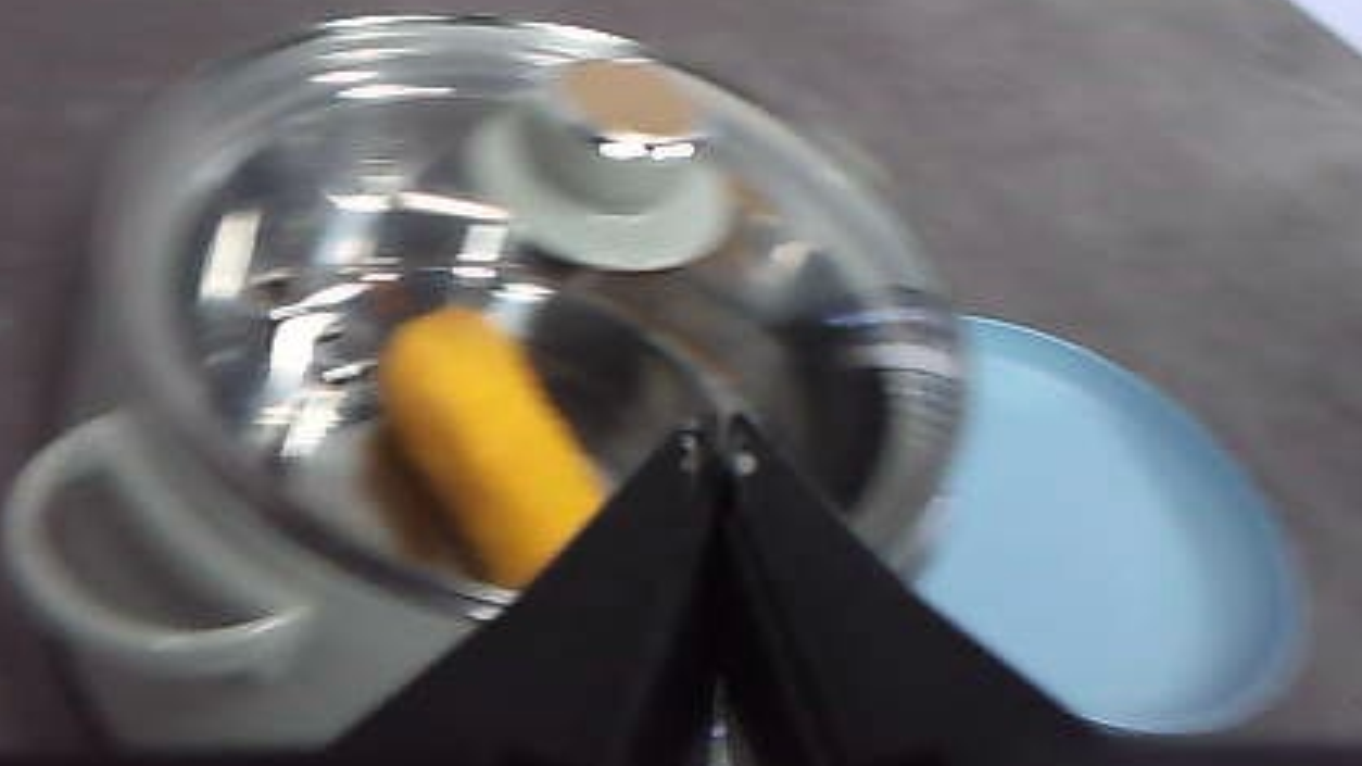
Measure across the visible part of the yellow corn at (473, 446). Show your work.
Real size ≈ 4.9 cm
Edges: (420, 488), (547, 390)
Size in the image = √((547 - 420)² + (488 - 390)²) = 160 px
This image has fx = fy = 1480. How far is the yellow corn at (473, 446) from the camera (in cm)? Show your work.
Distance from the camera = focal length × real size / size in the image = 1480 × 4.9 / 160 = 45.3 cm
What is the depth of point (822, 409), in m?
0.469
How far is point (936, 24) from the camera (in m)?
0.920
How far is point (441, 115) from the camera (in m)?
0.474
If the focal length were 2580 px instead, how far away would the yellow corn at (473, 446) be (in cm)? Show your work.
Distance from the camera = focal length × real size / size in the image = 2580 × 4.9 / 160 = 79.0 cm
